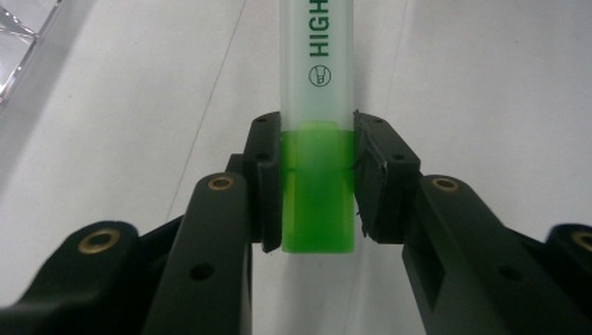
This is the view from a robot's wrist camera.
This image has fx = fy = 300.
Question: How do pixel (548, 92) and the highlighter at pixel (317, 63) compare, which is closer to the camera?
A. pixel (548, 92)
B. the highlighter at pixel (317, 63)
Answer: B. the highlighter at pixel (317, 63)

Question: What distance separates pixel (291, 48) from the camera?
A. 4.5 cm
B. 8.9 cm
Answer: B. 8.9 cm

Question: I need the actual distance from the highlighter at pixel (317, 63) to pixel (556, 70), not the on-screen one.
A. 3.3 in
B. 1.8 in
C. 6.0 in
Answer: C. 6.0 in

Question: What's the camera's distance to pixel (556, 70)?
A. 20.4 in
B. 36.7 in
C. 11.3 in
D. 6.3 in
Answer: D. 6.3 in

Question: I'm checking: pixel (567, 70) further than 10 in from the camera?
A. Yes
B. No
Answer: B. No

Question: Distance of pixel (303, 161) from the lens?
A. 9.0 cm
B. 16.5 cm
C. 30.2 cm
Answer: A. 9.0 cm

